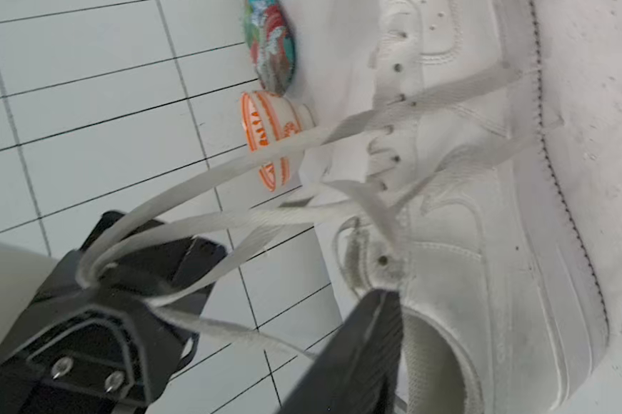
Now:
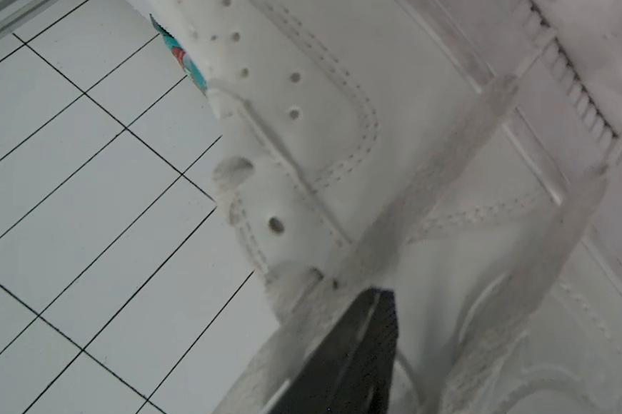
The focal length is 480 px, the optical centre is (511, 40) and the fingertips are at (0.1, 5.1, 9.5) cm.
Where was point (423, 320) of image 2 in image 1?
[435, 144]
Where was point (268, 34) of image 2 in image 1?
out of view
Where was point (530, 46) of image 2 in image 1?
[530, 66]
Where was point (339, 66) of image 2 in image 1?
[459, 22]
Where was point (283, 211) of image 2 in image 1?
[404, 63]
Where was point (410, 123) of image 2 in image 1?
[470, 62]
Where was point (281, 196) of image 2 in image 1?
[407, 56]
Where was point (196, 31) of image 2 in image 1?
out of view
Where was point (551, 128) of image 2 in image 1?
[520, 106]
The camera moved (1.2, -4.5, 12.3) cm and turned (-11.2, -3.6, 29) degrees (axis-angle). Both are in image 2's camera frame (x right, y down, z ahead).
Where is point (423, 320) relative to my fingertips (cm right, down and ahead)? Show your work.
In image 1: (435, 144)
Lens distortion: small
With the camera's turn undone = (435, 144) rotated by (11.2, 3.6, -29) degrees = (501, 68)
Parallax in y = 68 - 320 = -252 px
Pixels from centre = 68 - 40 = 28 px
Depth = (focal length × move down - pixels from centre × move ahead) / parallax = (480 × (-4.5) - 28 × 12.3) / (-252) = (-2160 - 344.4) / (-252) = -2504.4 / (-252) = 9.9 cm
Right of the camera ≈ -1.8 cm
Down from the camera ≈ 5.4 cm
From the fingertips = (right, down, depth) - fingertips = (-1.8, 5.4, 9.9) - (0.1, 5.1, 9.5) = (-1.9, 0.3, 0.4) cm
Between the fingers? yes
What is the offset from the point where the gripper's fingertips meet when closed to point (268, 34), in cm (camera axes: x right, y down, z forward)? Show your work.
In image 1: out of view, so can't triangulate
Depth ≈ 10.3 cm
Right of the camera = (x - centre x) × depth / focal length = (268 - 511) × 10.3 / 480 = -5.2 cm
Down from the camera = (y - centre y) × depth / focal length = (34 - 40) × 10.3 / 480 = -0.1 cm
From the fingertips = (right, down, depth) - fingertips = (-5.2, -0.1, 10.3) - (0.1, 5.1, 9.5) = (-5.3, -5.2, 0.8) cm
Between the fingers? no
